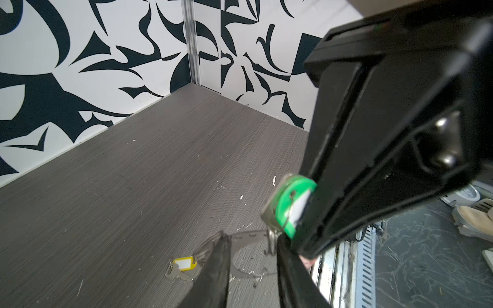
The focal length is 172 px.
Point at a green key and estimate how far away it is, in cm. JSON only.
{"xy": [290, 205], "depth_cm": 7.2}
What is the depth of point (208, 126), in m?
0.643
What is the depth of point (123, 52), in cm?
56.5
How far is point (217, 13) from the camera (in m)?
0.667
